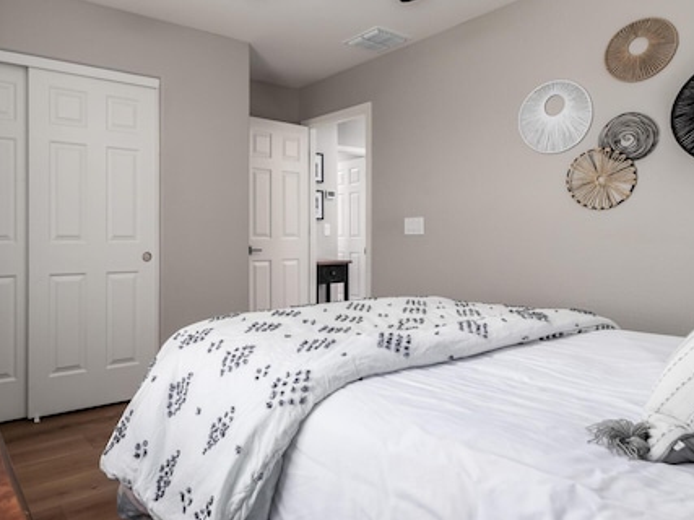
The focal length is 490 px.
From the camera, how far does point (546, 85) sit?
2.90m

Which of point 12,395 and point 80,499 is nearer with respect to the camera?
point 80,499

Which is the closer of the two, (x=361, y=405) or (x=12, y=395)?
(x=361, y=405)

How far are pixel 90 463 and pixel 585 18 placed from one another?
3422mm

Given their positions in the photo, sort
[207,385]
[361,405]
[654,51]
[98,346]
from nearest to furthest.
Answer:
[361,405] < [207,385] < [654,51] < [98,346]

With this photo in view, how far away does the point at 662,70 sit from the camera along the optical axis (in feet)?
8.15

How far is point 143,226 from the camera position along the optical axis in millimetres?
3087

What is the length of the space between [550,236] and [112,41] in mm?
2918

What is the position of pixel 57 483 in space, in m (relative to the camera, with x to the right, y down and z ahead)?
(-1.25, 0.96, 2.04)

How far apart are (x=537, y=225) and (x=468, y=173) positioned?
58 centimetres

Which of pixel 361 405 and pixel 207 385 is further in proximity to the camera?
pixel 207 385

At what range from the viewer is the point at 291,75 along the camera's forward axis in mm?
4184

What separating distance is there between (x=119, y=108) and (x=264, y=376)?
2495mm

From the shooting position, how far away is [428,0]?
115 inches

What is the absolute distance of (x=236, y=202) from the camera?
348 cm

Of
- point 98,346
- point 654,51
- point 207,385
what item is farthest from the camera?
point 98,346

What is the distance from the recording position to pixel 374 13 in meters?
3.06

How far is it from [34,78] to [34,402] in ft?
6.22

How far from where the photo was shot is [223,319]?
1755 mm

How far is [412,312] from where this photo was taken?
1.83 m

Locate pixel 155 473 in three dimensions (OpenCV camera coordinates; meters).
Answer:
(-0.55, 0.61, 1.37)

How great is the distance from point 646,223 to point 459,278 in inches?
44.2

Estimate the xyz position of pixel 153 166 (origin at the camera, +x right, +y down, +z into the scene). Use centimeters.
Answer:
(-130, -63, 310)
